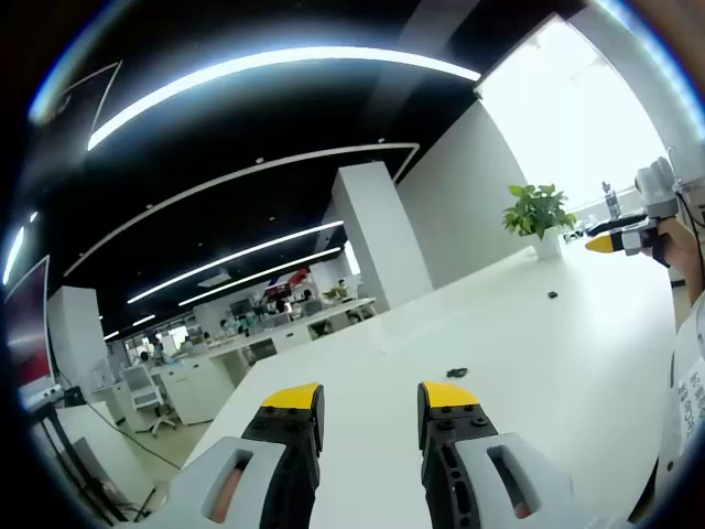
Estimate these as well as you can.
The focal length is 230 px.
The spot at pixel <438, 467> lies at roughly 0.05 meters from the camera.
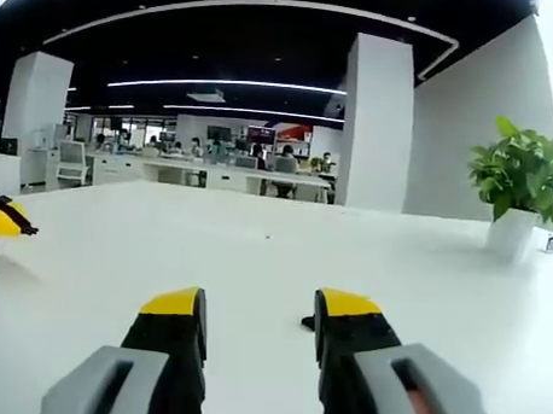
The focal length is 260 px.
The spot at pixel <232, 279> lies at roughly 0.34 meters from the camera.
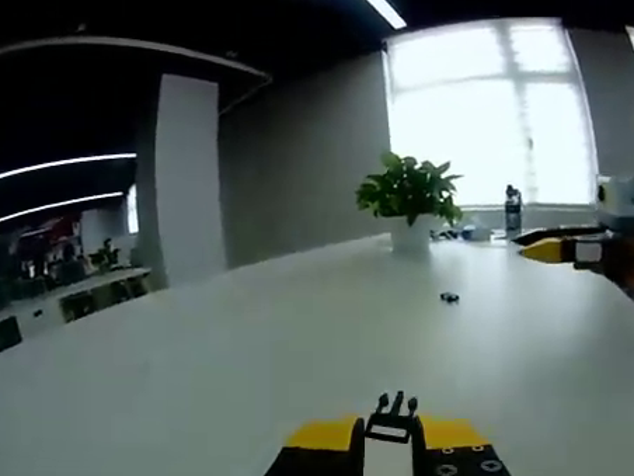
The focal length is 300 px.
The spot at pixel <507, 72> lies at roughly 2.02 meters from the camera.
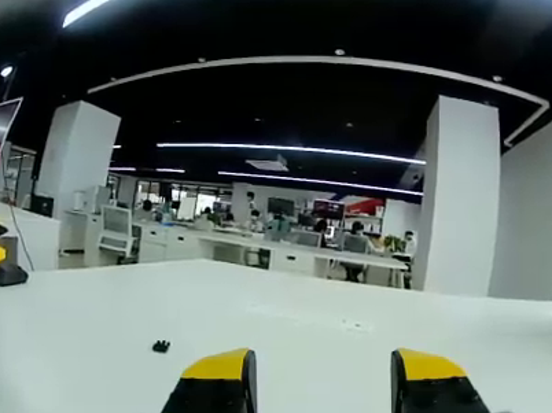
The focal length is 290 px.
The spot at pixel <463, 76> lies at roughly 2.23 meters from the camera.
